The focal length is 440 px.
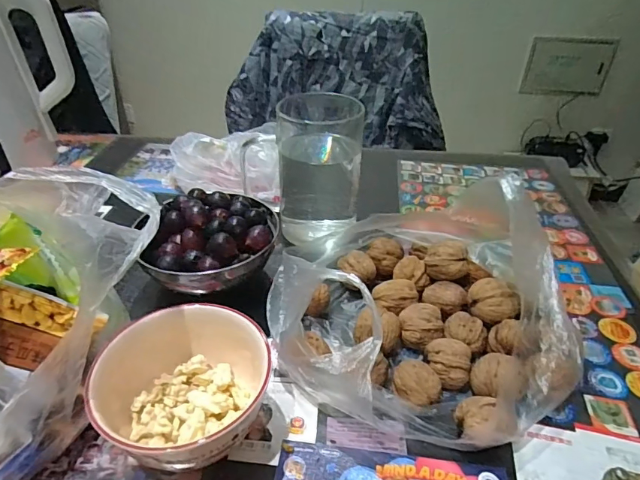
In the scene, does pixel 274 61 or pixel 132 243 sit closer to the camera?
pixel 132 243

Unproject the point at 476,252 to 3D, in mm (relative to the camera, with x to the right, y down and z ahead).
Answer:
(147, 11, 413)

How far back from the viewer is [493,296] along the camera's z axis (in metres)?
0.37

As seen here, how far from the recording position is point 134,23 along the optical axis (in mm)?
1732

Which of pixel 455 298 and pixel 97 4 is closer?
pixel 455 298

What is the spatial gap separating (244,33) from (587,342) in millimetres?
1893

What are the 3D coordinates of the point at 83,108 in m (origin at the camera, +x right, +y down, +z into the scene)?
(-0.554, -0.308, 1.019)

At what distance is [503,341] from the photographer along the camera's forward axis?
0.35 meters

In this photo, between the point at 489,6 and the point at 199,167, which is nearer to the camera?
the point at 199,167

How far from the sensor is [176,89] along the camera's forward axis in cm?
192.8

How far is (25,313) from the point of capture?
11.21 inches

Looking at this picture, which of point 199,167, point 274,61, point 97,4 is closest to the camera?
point 199,167

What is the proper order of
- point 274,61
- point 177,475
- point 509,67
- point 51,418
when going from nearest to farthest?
point 51,418 → point 177,475 → point 274,61 → point 509,67

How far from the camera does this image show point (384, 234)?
1.500ft

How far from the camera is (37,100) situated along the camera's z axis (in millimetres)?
601

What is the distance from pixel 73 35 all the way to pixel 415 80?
0.81m

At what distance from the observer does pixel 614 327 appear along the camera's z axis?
408 mm

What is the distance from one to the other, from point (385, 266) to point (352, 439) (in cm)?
18.1

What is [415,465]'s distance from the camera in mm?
298

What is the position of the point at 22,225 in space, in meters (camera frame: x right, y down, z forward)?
(-0.231, -0.011, 0.336)

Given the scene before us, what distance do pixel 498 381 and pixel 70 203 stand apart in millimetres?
343

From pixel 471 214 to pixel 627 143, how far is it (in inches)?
85.42

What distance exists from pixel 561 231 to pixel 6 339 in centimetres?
56.3
